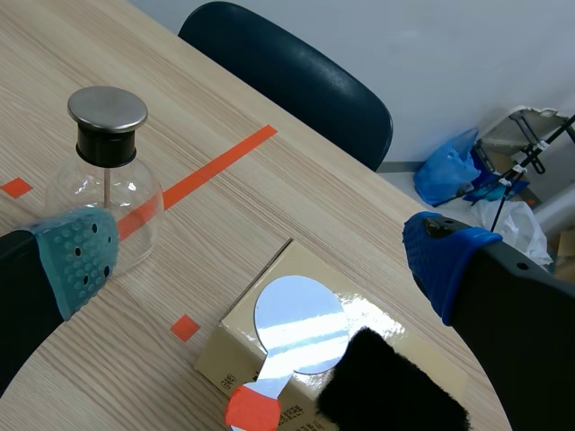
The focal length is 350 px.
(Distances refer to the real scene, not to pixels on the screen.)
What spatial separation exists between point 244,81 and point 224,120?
15.6 cm

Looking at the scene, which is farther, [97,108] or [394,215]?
[394,215]

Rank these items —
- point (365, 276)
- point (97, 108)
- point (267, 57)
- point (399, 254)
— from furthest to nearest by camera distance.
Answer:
point (267, 57) > point (399, 254) > point (365, 276) > point (97, 108)

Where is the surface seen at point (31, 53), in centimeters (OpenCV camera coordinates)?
(-35.2, -21.7, 46.8)

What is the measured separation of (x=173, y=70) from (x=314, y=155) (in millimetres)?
267

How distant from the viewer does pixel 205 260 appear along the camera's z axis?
367 millimetres

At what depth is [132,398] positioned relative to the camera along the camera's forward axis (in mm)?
269

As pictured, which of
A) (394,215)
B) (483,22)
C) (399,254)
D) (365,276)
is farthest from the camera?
(483,22)

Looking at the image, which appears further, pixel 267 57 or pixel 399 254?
pixel 267 57

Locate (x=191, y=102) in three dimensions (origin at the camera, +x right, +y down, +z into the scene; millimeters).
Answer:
(-151, -166, 525)

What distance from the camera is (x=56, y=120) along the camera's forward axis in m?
0.411

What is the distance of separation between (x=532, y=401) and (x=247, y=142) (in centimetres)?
48.1

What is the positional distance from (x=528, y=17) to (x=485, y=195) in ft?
2.763

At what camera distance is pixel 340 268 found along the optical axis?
1.398 feet

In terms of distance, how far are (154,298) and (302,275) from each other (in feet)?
0.490

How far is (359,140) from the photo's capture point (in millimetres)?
596

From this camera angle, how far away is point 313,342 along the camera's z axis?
23.6 centimetres

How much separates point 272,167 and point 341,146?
167 mm

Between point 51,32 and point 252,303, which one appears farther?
point 51,32

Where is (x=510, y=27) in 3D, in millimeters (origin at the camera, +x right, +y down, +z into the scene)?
(868, -742, 1377)

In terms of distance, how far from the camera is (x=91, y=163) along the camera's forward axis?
25.2 cm

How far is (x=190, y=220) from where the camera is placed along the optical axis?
1.288ft

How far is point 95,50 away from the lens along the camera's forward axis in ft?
1.707
